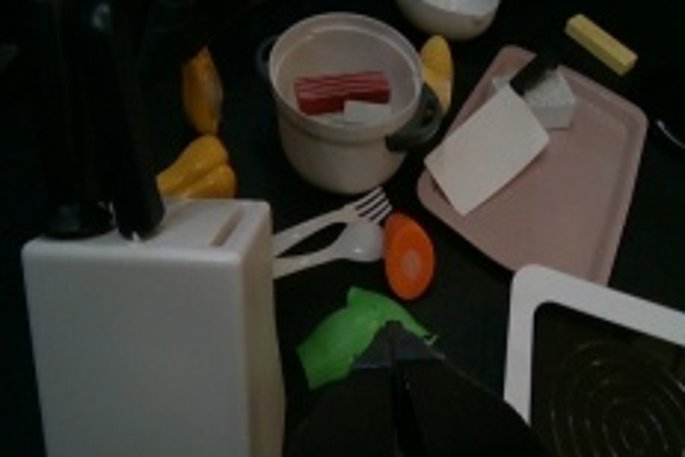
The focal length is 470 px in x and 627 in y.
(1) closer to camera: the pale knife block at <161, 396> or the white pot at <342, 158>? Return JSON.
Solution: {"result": "pale knife block"}
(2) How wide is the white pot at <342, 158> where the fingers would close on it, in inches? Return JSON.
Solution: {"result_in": 4.1}
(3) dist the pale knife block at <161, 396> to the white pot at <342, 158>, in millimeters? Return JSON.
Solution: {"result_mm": 184}
